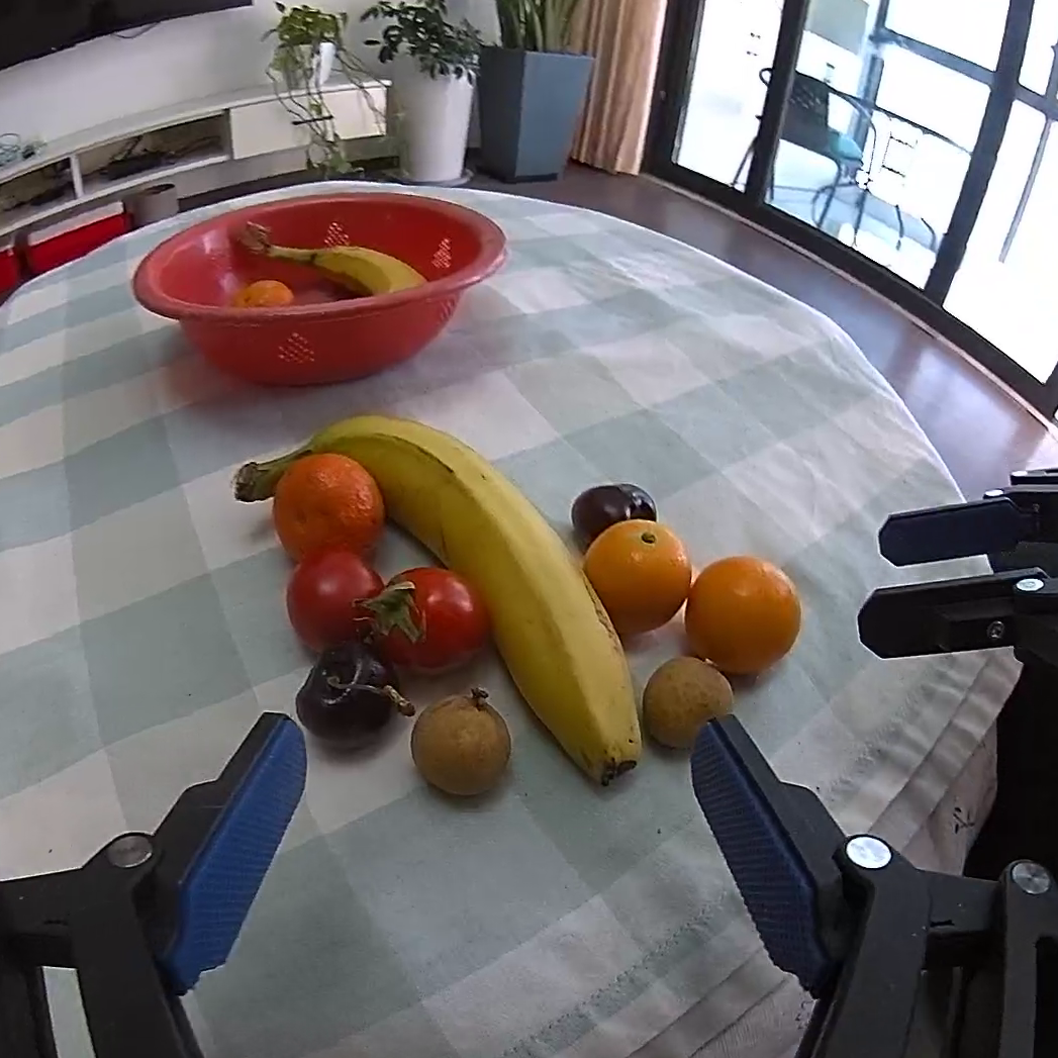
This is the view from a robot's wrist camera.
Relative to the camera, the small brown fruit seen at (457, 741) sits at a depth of 156mm.
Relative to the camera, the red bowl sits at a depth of 246mm.
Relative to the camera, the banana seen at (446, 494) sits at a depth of 207mm.
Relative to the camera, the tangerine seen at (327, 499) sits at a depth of 200mm.
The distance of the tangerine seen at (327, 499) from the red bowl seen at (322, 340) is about 89mm.
